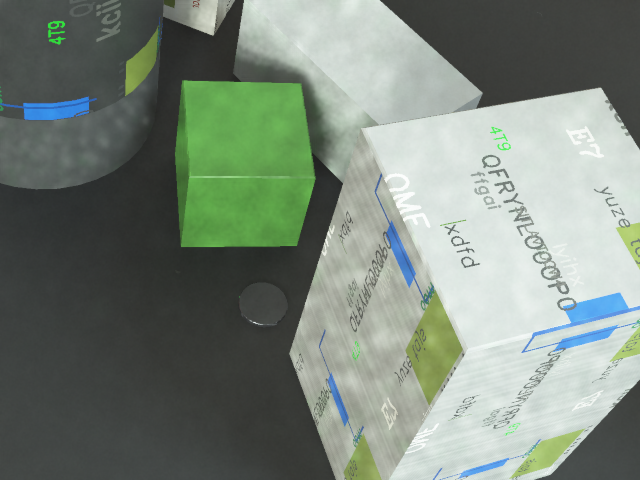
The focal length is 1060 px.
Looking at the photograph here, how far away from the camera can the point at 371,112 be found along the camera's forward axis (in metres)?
0.388

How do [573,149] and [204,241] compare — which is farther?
[204,241]

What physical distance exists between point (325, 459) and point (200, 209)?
9.7cm

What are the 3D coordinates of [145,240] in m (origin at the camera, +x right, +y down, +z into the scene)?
(-0.065, 0.000, 0.393)

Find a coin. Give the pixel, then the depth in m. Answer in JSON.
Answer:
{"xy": [263, 304], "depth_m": 0.384}

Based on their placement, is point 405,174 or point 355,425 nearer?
point 405,174

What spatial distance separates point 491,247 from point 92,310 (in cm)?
16.9

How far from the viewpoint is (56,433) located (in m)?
0.346

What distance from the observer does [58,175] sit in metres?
0.393

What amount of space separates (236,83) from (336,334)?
11.1cm

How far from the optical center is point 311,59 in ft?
1.306

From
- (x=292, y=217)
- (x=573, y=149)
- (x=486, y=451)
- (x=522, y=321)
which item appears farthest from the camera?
(x=292, y=217)

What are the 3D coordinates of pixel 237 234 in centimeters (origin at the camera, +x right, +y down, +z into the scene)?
(-3.0, -0.2, 39.1)

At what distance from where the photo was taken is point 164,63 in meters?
0.443

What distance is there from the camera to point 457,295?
249 mm

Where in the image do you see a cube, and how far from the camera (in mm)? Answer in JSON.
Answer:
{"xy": [242, 164], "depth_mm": 365}

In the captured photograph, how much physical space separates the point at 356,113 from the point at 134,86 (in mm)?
81

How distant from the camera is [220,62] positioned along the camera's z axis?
44.9cm

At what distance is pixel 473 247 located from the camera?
0.258 m
